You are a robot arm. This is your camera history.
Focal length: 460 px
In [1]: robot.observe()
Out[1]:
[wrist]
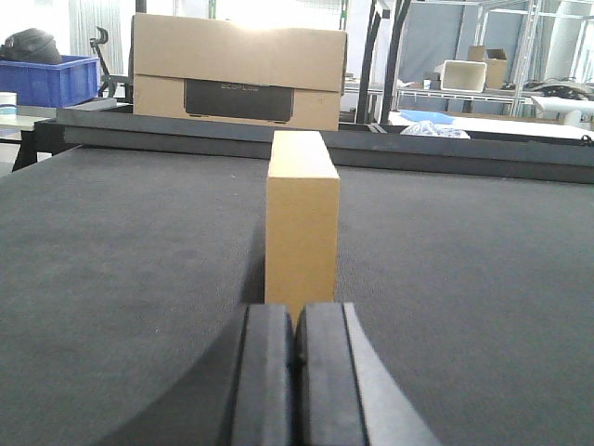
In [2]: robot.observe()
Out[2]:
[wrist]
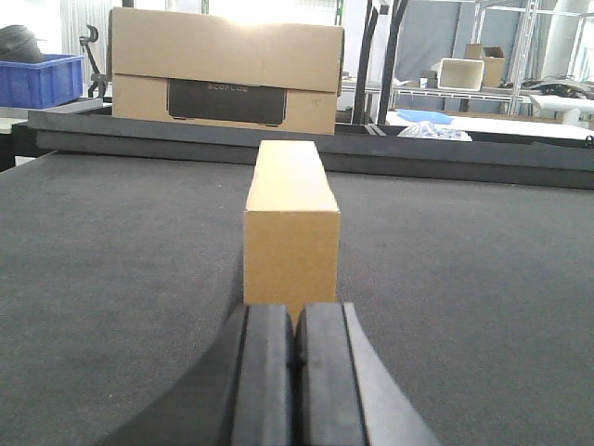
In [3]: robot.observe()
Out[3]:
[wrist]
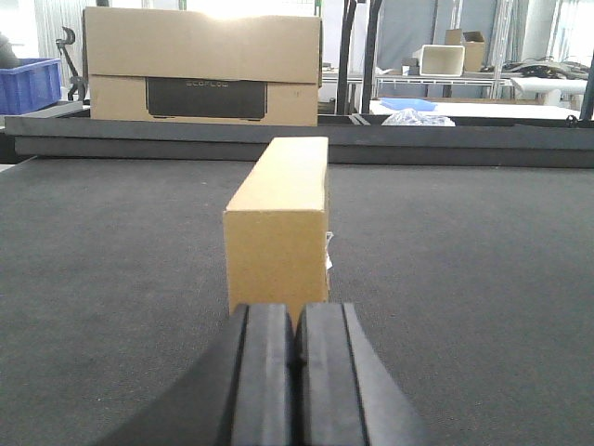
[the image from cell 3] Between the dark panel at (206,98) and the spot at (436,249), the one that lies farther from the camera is the dark panel at (206,98).
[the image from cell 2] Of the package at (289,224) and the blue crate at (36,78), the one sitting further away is the blue crate.
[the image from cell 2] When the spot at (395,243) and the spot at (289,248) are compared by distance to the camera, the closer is the spot at (289,248).
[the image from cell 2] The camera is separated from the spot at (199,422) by 7.3cm.
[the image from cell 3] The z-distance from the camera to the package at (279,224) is 25.5cm.
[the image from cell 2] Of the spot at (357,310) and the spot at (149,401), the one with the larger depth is the spot at (357,310).
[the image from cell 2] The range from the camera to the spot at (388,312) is 46.1cm.
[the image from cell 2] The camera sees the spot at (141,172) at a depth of 87.7cm.
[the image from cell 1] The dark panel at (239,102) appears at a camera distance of 102.5cm.
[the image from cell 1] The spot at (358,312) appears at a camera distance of 45.3cm.
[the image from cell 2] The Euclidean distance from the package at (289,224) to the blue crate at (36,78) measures 163.5cm.
